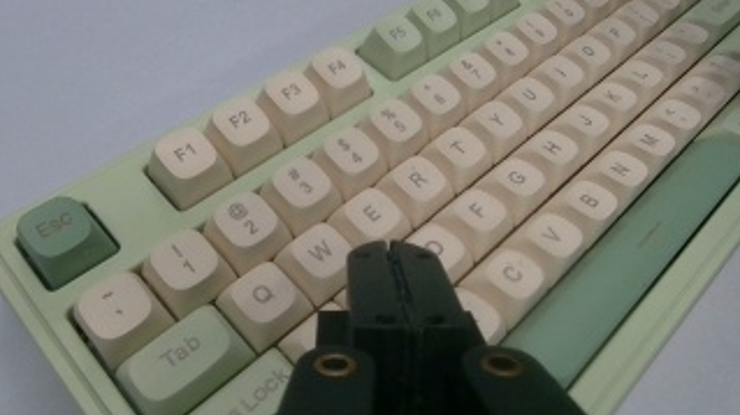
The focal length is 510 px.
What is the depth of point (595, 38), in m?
0.189
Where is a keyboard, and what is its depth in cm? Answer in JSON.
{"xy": [550, 128], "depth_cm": 16.5}
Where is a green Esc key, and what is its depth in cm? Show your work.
Position in the image: (66, 242)
Edges: (28, 259), (94, 217)
Apparent size = √((94 - 28)² + (259 - 217)²) = 78 px
Physical size ≈ 1.9 cm
Depth = focal length · physical size / apparent size = 510 · 1.9 / 78 = 12.4 cm
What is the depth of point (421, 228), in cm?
14.2
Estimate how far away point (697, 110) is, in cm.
17.4
